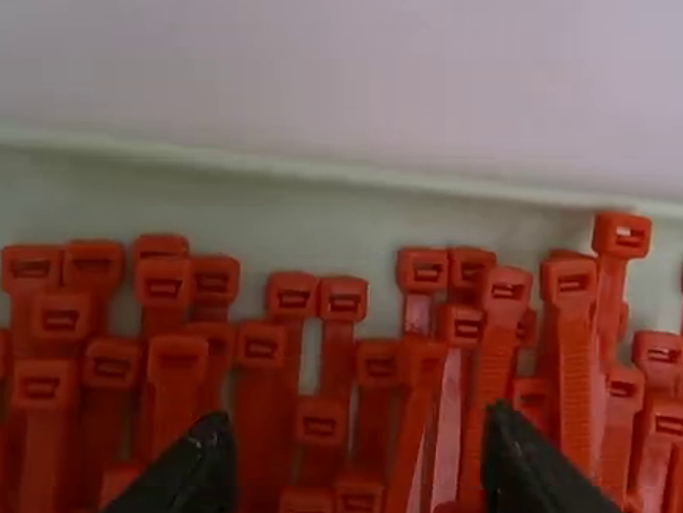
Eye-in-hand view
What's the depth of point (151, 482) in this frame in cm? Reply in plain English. Around 7.1 cm.
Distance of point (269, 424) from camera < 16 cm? Yes.
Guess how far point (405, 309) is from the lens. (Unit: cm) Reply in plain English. It's 12.1 cm away.
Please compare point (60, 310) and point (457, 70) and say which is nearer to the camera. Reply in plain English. Point (60, 310) sits closer.
